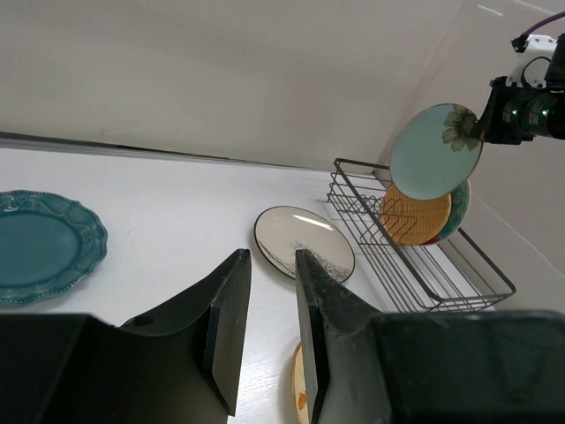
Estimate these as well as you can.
Q1. If each half of the frame held a separate inventory, which half's inventory, right or left, would contain the rack at (450, 276)?
A1. right

Q2. Would the pale teal plate at (436, 154) have to move rightward in the picture to reach its centre?
A2. no

